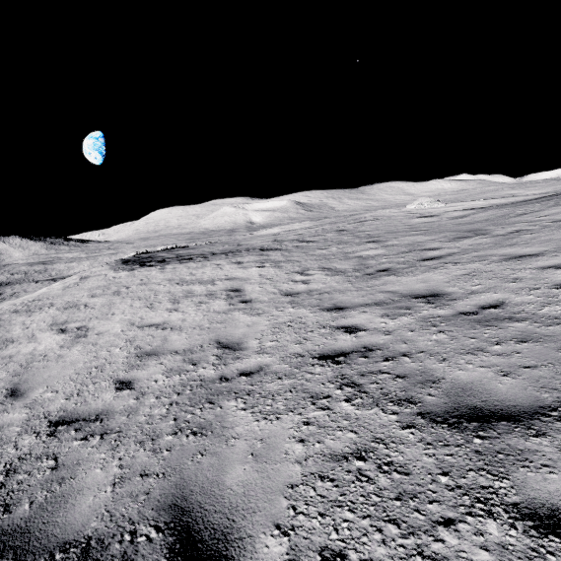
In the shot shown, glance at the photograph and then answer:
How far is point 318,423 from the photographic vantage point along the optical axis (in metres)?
3.31

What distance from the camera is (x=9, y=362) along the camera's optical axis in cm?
778

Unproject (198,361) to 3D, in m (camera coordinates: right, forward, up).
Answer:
(-1.54, 5.85, -1.52)

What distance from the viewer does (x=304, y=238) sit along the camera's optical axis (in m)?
18.6

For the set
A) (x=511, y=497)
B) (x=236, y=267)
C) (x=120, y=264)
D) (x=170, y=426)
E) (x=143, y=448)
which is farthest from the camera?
(x=120, y=264)

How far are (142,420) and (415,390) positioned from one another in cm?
349

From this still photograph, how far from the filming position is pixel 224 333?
22.8ft

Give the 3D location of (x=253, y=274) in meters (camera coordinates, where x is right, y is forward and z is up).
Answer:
(-1.00, 11.62, 0.21)

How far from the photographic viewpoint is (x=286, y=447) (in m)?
3.08

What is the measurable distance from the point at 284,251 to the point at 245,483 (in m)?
12.5

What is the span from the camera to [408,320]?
556cm

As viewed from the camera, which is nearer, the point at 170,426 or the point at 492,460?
the point at 492,460

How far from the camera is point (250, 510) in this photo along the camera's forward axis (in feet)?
8.09

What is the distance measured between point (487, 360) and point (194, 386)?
13.2 feet

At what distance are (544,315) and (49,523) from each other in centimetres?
634

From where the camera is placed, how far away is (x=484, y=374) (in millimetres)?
3476

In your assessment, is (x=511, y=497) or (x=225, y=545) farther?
(x=225, y=545)

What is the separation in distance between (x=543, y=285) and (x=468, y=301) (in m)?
1.19

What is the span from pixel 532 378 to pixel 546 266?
417cm

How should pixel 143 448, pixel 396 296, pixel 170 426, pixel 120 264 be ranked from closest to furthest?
pixel 143 448, pixel 170 426, pixel 396 296, pixel 120 264

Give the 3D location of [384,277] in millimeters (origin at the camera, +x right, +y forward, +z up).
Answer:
(2797, 8626, 72)

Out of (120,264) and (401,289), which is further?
(120,264)

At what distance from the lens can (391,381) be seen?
3781 mm
